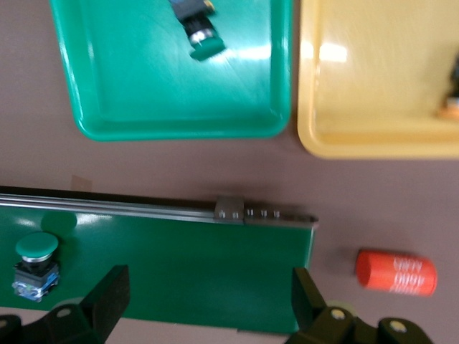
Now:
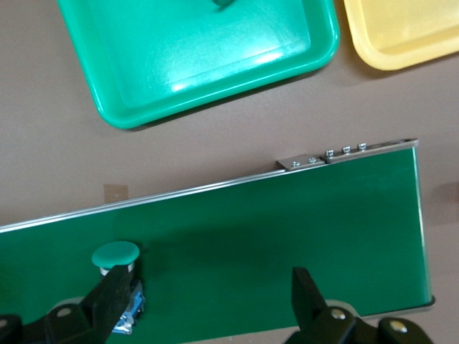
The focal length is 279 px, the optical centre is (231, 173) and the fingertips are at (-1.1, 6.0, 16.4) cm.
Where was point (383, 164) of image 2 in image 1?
[285, 234]
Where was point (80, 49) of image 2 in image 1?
[68, 65]
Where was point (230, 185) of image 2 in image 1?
[158, 218]
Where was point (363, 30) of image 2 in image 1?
[308, 118]
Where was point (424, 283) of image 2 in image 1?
[296, 320]
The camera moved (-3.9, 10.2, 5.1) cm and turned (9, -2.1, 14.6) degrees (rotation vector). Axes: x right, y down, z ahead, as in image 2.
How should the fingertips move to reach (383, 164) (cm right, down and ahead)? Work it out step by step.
Match in image 1: (285, 234)
Lens distortion: small
Without the rotation = (285, 234) rotated by (-9, 2.1, -14.6) degrees = (318, 264)
Disparity in y = 264 - 164 = 100 px
Pixels from centre = 264 - 173 = 91 px
Depth = (focal length * move down - pixels from centre * move ahead) / disparity = (279 * 10.2 - 91 * 5.1) / 100 = (2845.8 - 464.1) / 100 = 2381.7 / 100 = 23.8 cm
Right of the camera ~ 13.1 cm
Down from the camera ~ -0.8 cm
Offset = (right, down, depth) - fingertips = (13.1, -0.8, 23.8) - (-1.1, 6.0, 16.4) = (14.2, -6.8, 7.4) cm
If I closed now, would that point be between the fingertips? no
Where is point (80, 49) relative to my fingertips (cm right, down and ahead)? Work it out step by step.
Match in image 1: (68, 65)
Lens distortion: small
Without the rotation = (68, 65) rotated by (-9, 2.1, -14.6) degrees = (71, 154)
Disparity in y = 154 - 49 = 105 px
Pixels from centre = 154 - 173 = -19 px
Depth = (focal length * move down - pixels from centre * move ahead) / disparity = (279 * 10.2 - (-19) * 5.1) / 105 = (2845.8 - (-96.9)) / 105 = 2942.7 / 105 = 28.0 cm
Right of the camera ~ -15.3 cm
Down from the camera ~ -12.6 cm
Offset = (right, down, depth) - fingertips = (-15.3, -12.6, 28.0) - (-1.1, 6.0, 16.4) = (-14.2, -18.6, 11.6) cm
If I closed now, would that point be between the fingertips? no
